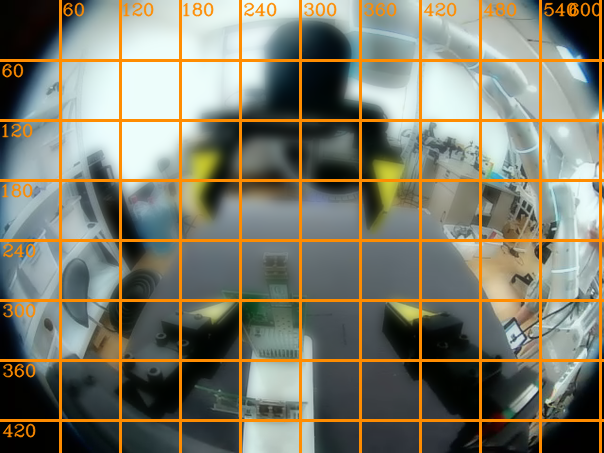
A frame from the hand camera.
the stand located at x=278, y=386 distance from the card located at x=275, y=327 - 4 inches
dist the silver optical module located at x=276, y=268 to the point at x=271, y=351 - 5 inches
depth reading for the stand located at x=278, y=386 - 7 inches
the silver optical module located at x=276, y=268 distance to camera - 5 inches
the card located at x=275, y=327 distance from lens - 6 inches
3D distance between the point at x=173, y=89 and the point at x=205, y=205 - 114 inches
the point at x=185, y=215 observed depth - 49 inches
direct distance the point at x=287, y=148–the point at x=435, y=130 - 85 inches
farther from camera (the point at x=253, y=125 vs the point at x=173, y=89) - The point at x=173, y=89
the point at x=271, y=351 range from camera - 8 inches
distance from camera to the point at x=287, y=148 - 82 inches
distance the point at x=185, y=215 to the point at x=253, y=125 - 55 inches
